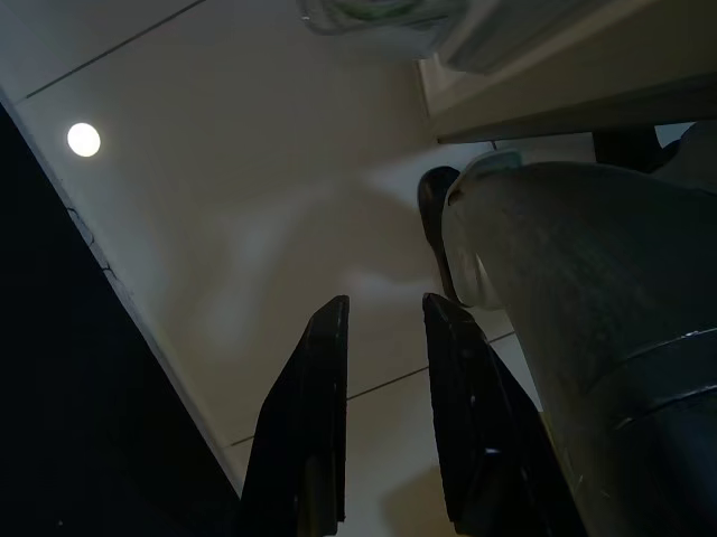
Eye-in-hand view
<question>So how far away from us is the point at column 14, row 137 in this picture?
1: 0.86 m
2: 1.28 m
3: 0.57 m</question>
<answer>3</answer>
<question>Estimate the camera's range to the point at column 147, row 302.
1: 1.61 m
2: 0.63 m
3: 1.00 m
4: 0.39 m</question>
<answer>2</answer>
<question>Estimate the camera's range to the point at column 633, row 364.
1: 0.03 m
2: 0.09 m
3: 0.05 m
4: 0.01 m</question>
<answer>2</answer>
